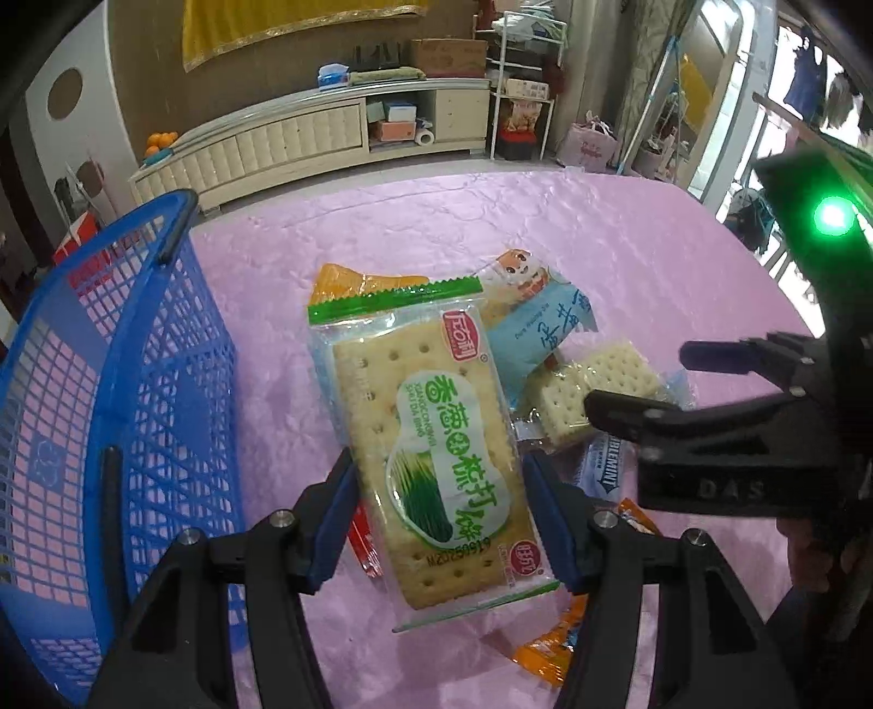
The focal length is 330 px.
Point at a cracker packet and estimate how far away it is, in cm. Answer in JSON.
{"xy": [416, 395], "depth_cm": 10.9}
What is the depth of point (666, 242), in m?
0.332
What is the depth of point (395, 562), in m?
0.094
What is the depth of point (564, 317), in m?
0.167
